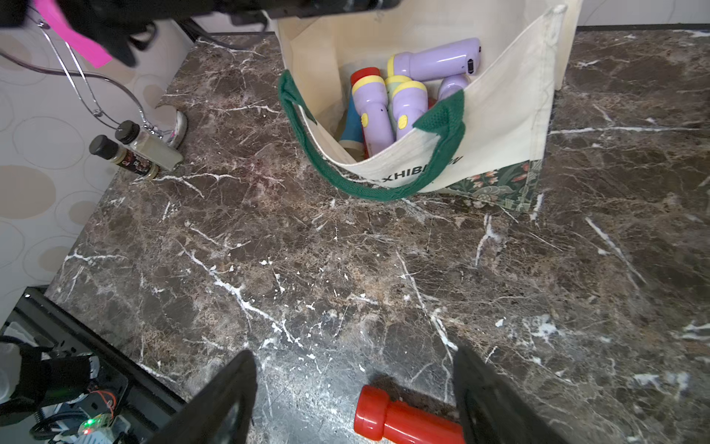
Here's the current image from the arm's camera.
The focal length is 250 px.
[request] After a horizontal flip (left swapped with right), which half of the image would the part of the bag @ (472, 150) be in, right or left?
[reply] left
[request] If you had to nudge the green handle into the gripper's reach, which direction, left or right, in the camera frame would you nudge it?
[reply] left
